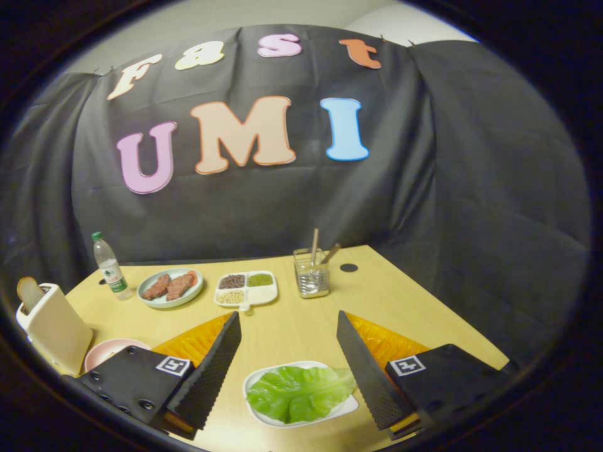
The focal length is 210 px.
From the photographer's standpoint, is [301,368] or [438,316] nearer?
[301,368]

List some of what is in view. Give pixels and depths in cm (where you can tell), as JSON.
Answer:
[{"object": "cream toaster", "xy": [56, 326]}, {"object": "white tray", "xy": [254, 376], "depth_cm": 22.2}, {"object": "table", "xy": [279, 326], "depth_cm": 36.0}, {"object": "pink plate", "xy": [109, 351]}, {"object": "clear utensil holder", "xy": [312, 273]}, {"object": "water bottle", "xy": [109, 267]}]

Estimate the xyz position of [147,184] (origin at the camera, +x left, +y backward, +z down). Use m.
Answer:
(0.615, -0.647, -0.202)

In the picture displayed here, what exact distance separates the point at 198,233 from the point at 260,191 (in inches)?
12.30

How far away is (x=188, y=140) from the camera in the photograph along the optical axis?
628mm

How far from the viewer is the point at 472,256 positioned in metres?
0.619

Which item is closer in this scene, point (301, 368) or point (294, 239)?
point (301, 368)

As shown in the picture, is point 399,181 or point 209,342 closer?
point 209,342

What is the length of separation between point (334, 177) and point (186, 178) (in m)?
0.569

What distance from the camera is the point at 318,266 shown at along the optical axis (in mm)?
465

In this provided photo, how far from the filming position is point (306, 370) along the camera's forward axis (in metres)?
0.235

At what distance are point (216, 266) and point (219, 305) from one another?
0.838 feet

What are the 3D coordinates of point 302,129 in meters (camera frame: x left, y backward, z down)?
(-0.006, -0.703, -0.420)

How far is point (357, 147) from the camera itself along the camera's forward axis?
746mm

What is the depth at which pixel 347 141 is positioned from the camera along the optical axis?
0.736 meters

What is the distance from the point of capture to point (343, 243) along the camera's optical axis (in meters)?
0.809

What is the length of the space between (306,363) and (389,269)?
400mm

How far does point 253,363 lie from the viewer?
261 mm
